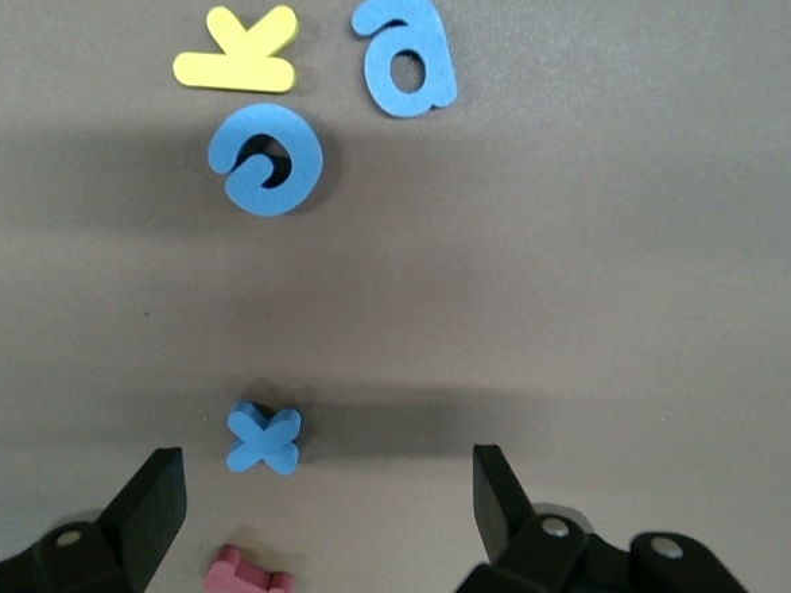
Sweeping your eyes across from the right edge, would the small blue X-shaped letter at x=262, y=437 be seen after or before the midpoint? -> After.
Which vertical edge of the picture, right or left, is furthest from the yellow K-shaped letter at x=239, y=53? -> Right.
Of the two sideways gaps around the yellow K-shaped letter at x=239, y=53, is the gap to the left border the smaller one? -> Yes.
